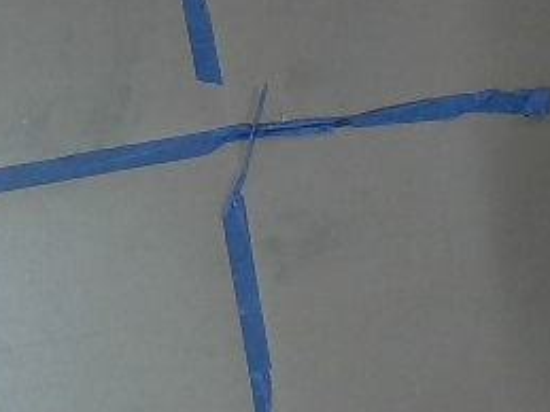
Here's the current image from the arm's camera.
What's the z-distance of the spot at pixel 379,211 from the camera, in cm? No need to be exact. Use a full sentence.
From the viewpoint of this photo, the spot at pixel 379,211 is 41 centimetres away.
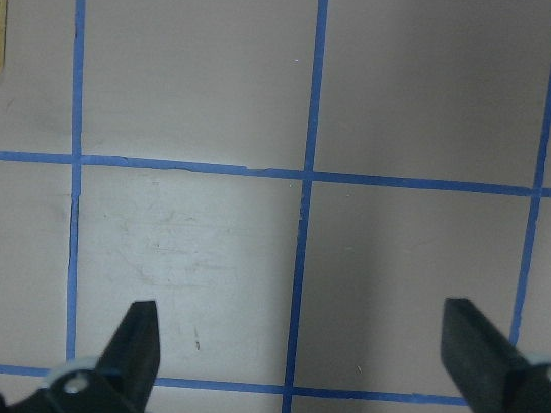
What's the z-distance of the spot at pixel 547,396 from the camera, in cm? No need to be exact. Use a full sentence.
From the viewpoint of this photo, the spot at pixel 547,396 is 9 centimetres away.
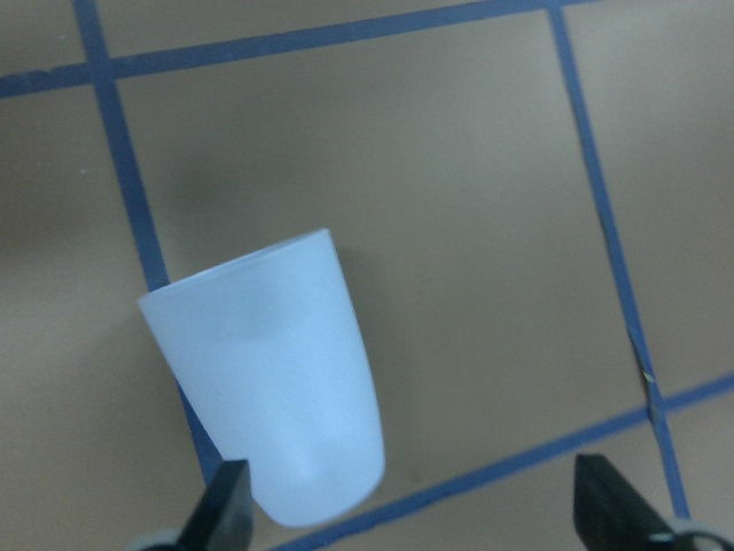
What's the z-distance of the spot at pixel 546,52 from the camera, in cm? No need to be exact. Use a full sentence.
From the viewpoint of this photo, the spot at pixel 546,52 is 30 centimetres away.
